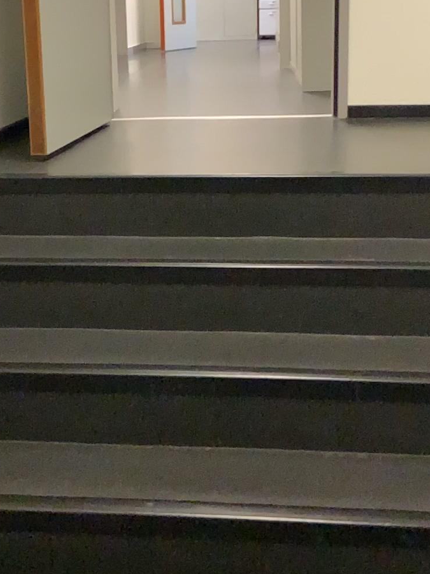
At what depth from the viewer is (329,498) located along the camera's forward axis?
187cm

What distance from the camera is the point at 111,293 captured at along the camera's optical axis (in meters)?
2.29

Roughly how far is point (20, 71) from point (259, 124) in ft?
2.89

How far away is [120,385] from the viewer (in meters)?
2.08

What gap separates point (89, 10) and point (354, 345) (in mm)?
1518

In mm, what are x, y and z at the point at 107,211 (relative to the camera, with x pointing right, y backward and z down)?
(-290, -2463, -203)

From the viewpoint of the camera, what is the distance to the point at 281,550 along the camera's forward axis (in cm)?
181

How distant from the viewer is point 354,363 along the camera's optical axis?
6.78ft

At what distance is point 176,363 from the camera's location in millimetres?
2086

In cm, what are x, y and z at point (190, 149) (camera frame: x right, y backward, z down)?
(-8, -296, -44)

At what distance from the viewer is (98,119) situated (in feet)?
10.1

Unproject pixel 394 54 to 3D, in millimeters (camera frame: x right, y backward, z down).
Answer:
(686, -3480, -886)

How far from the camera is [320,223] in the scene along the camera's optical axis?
2.43m

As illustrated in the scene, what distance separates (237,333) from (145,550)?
571 millimetres

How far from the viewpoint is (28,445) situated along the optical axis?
2.06 meters
